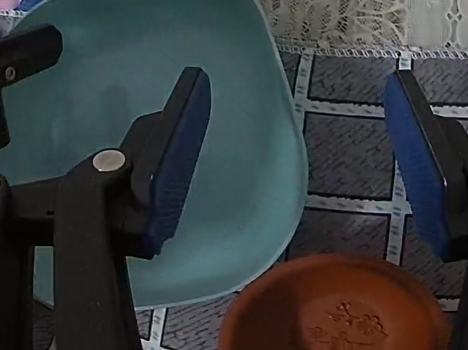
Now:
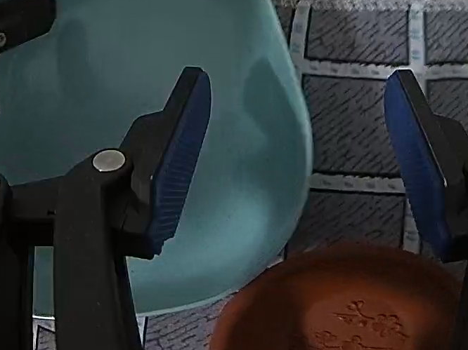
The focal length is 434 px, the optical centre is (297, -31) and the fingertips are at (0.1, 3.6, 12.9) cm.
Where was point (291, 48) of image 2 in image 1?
[296, 89]
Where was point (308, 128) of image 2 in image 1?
[306, 155]
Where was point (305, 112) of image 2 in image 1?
[304, 141]
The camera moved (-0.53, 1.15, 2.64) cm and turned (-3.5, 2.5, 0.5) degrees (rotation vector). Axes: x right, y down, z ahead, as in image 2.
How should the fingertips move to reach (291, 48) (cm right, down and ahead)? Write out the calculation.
Same point in image 1: (296, 89)
Lens distortion: too large to triangulate
Estimated depth ~ 15.2 cm
Right of the camera = (x - centre x) * depth / focal length = (291 - 297) * 15.2 / 434 = -0.2 cm
Down from the camera = (y - centre y) * depth / focal length = (48 - (-31)) * 15.2 / 434 = 2.8 cm
From the fingertips = (right, down, depth) - fingertips = (-0.2, 2.8, 15.2) - (0.1, 3.6, 12.9) = (-0.3, -0.8, 2.3) cm
Would closing now pinch that exact spot? no
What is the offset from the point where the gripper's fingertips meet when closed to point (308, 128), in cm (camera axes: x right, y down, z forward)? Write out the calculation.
Same point in image 1: (306, 155)
Lens distortion: significant, but it mostly cancels in the depth
Corrected for the turn = (306, 155) rotated by (3.5, -2.5, -0.5) degrees = (289, 124)
Parallax in x = 289 - 308 = -19 px
Pixels from centre = 289 - 297 = -8 px
Depth = (focal length * move right - pixels from centre * move ahead) / parallax = (434 * (-0.53) - (-8) * 2.64) / (-19) = (-230.02 - (-21.12)) / (-19) = -208.9 / (-19) = 11.0 cm
Right of the camera ~ 0.3 cm
Down from the camera ~ 4.2 cm
From the fingertips = (right, down, depth) - fingertips = (0.3, 4.2, 11.0) - (0.1, 3.6, 12.9) = (0.2, 0.6, -1.9) cm
Would closing now pinch that exact spot? yes
